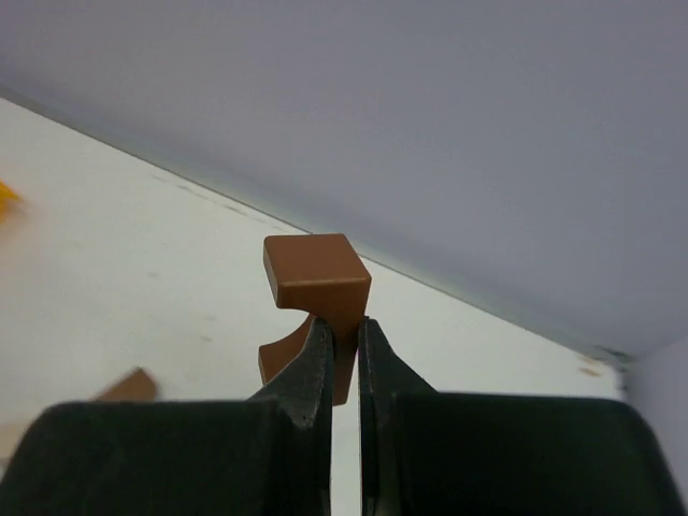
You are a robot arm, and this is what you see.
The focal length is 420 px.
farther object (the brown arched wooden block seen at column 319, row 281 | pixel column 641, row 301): Pixel column 641, row 301.
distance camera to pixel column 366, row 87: 47.7 cm.
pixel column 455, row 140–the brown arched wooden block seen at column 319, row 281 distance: 41.9 cm.
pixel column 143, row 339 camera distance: 45.9 cm.
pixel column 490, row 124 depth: 46.3 cm.
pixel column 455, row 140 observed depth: 49.3 cm.
